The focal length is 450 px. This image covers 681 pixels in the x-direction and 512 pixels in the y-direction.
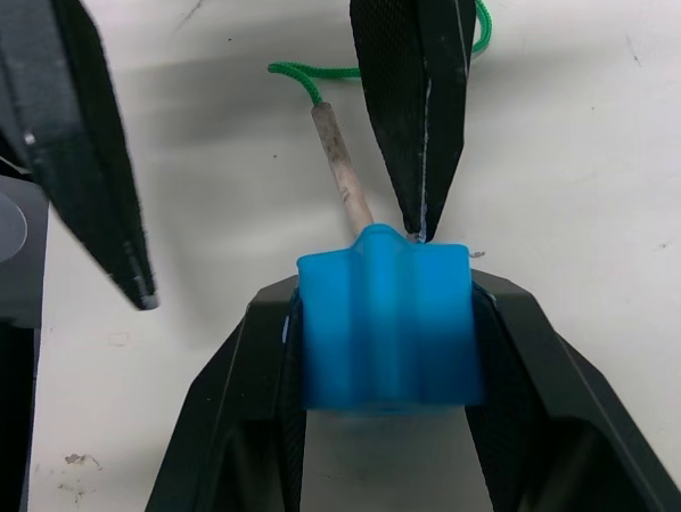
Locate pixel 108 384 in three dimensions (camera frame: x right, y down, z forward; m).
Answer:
(-0.051, 0.029, 0.098)

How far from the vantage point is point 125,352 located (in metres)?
0.100

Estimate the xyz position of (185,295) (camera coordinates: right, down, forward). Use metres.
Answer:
(-0.037, 0.009, 0.105)

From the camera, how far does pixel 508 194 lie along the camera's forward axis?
11.3 cm

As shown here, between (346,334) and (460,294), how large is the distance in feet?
0.070

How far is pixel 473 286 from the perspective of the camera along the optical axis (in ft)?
0.268

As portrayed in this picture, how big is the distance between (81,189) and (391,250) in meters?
0.048

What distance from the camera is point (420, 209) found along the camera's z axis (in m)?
0.081

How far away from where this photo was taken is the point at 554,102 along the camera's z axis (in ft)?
0.412

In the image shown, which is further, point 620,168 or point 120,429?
point 620,168

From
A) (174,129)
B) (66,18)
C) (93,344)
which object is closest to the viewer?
(66,18)

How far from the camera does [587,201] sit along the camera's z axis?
113 mm

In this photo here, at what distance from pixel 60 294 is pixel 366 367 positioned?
7.9 cm

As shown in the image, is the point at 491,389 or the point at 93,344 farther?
the point at 93,344

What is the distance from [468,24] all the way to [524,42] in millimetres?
74

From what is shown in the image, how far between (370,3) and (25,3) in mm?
60

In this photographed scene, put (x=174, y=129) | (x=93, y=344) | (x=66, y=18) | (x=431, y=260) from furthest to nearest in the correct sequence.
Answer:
(x=174, y=129) > (x=93, y=344) > (x=431, y=260) > (x=66, y=18)

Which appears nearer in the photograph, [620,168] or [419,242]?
[419,242]

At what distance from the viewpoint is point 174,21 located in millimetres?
142

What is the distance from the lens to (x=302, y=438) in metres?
0.074

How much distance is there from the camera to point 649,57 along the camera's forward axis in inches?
5.21

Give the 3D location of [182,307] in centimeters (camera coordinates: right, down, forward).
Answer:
(-3.7, 1.2, 10.4)

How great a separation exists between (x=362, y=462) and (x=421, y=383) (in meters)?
0.026
